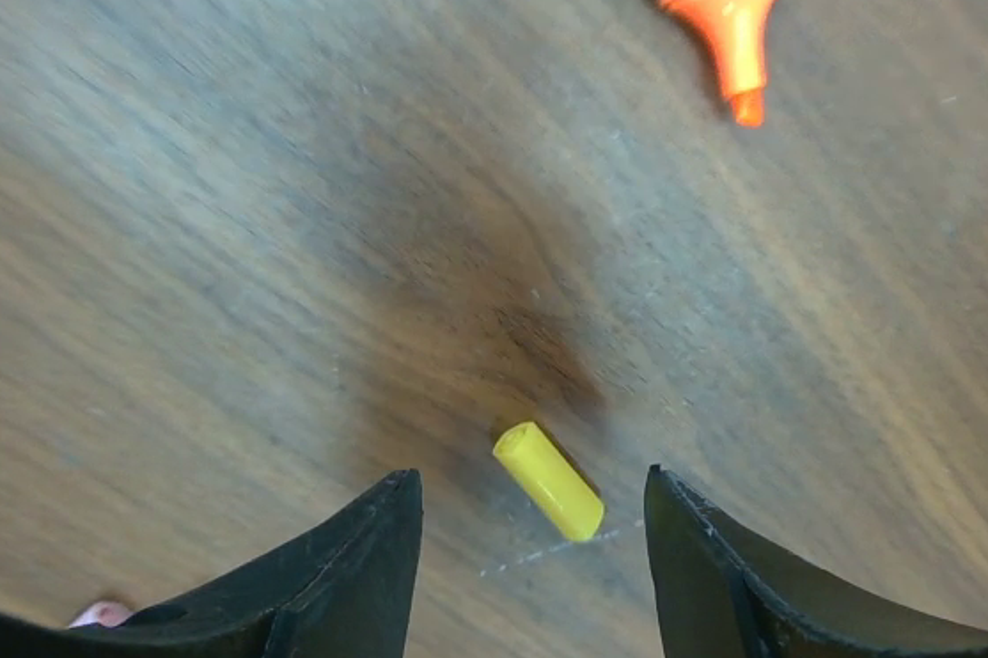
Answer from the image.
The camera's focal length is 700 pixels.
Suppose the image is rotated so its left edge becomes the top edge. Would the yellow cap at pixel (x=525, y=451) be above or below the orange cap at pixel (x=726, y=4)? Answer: Above
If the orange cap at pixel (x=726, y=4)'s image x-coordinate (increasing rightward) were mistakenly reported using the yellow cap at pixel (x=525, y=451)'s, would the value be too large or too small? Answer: Too small
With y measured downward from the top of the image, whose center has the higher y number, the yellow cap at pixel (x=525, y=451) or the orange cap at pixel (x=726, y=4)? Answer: The yellow cap
